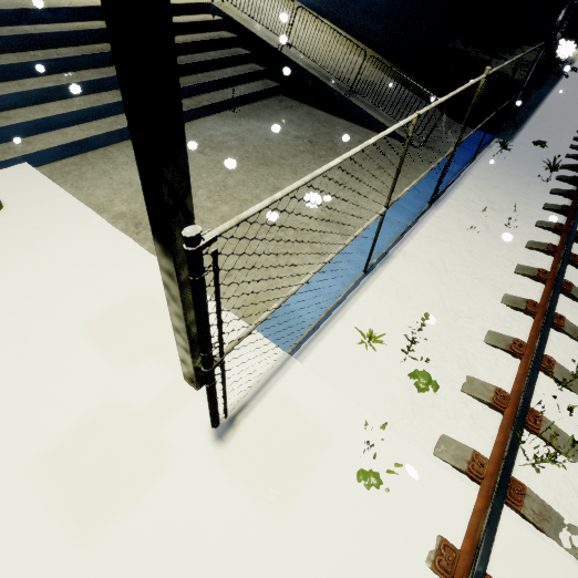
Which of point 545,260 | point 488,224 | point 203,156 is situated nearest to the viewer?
point 545,260

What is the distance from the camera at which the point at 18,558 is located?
95.3 inches

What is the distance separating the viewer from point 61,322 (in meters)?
3.59

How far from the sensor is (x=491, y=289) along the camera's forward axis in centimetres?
456

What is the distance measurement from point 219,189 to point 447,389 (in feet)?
14.0

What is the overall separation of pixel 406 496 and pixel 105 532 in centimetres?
212

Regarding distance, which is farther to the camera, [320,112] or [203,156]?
[320,112]

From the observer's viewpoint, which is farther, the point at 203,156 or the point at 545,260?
the point at 203,156

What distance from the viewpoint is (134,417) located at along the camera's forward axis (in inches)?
119

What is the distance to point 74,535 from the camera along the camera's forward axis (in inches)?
99.1

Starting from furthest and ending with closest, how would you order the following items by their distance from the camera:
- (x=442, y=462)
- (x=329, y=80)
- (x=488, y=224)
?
(x=329, y=80), (x=488, y=224), (x=442, y=462)

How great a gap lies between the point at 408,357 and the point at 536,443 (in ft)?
4.34

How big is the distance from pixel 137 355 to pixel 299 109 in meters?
7.18

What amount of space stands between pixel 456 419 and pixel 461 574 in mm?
1179

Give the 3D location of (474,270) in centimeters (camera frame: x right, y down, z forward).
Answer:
(265, -27, 487)

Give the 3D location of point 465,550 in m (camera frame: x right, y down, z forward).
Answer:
(1.25, 1.83, 2.56)

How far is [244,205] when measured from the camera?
539cm

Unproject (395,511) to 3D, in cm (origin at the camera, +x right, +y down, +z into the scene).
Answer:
(81, 164, 272)

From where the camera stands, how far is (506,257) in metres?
5.06

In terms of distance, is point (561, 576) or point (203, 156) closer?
point (561, 576)

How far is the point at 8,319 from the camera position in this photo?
140 inches

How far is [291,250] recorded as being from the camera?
4789mm

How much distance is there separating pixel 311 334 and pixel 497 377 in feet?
6.48
